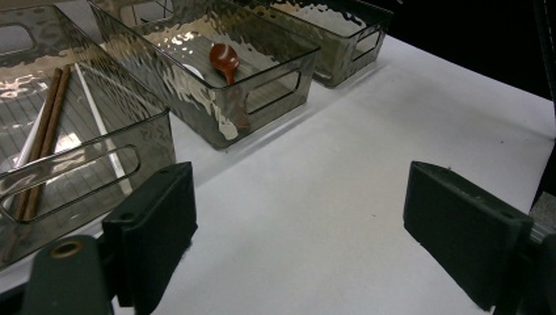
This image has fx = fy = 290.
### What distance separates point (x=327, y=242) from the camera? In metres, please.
0.241 metres

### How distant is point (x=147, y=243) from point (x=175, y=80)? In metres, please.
0.256 metres

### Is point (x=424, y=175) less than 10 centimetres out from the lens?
Yes

